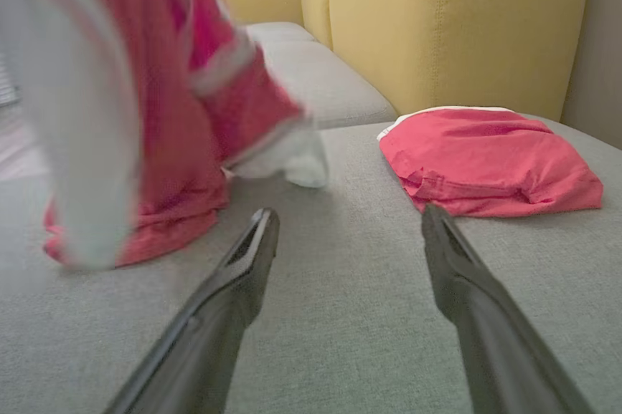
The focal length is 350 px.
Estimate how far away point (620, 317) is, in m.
0.208
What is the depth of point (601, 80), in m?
0.621
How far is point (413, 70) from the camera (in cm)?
68.0
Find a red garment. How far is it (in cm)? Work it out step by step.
Pixel: (479, 160)
Endpoints: (389, 162), (585, 162)
Apparent span = 585 - 389 = 196 px
Physical span ≈ 17.2 cm
Depth = focal length * physical span / apparent span = 350 * 17.2 / 196 = 30.7 cm
